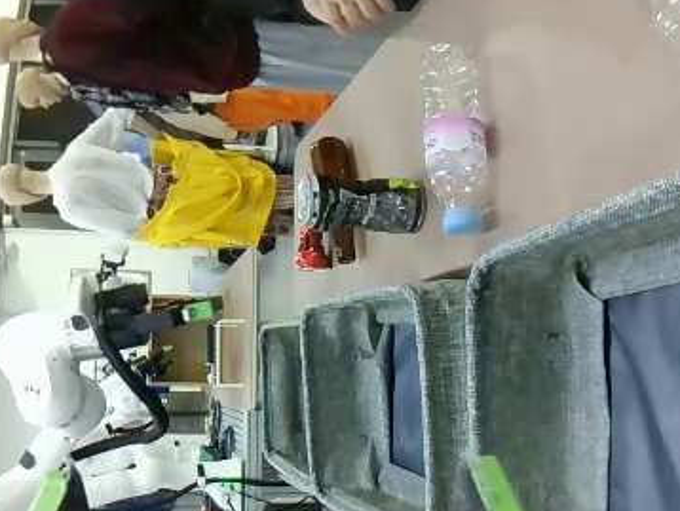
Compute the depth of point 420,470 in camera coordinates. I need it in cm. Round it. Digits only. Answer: 68
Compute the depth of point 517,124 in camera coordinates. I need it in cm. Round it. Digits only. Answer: 55
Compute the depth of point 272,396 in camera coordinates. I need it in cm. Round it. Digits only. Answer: 109
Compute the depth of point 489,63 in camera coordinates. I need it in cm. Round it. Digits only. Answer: 60
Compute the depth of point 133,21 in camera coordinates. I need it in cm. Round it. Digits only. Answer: 196
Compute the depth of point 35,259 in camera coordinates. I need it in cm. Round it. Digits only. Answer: 581
